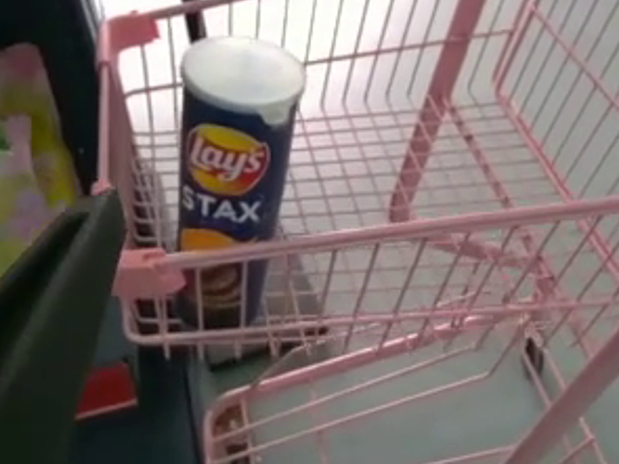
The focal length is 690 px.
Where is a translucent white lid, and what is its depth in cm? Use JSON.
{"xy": [242, 72], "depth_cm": 37.0}
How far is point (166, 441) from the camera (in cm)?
96.2
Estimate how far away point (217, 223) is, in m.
0.419
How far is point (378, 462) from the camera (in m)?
1.063
